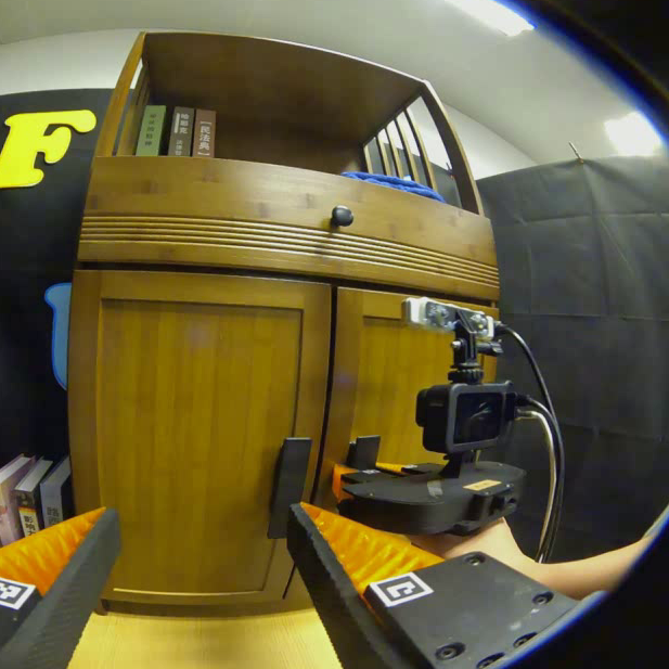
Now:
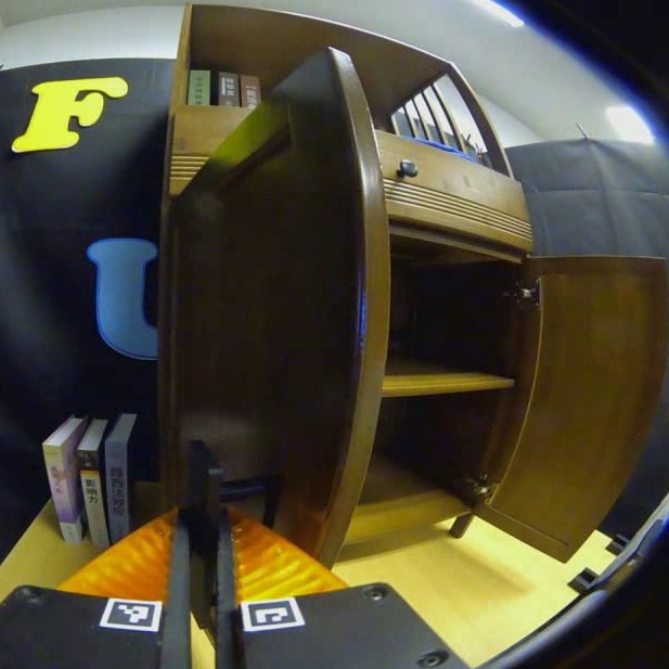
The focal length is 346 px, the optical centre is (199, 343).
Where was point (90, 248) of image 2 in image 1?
[48, 291]
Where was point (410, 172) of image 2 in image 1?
[345, 221]
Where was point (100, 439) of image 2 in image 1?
[38, 480]
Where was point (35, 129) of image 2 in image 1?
[3, 165]
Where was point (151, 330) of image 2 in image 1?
hidden
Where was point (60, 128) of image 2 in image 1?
[26, 165]
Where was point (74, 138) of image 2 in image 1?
[38, 176]
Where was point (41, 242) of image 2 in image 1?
[2, 282]
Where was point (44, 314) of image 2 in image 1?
[3, 353]
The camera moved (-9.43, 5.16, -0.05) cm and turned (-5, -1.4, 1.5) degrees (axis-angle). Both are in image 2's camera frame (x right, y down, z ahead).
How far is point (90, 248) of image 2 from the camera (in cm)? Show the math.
Match in image 1: (48, 291)
Lens distortion: too large to triangulate
Depth ~ 76.3 cm
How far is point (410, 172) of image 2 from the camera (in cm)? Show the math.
Match in image 1: (345, 221)
Lens distortion: too large to triangulate
Depth ~ 31.9 cm
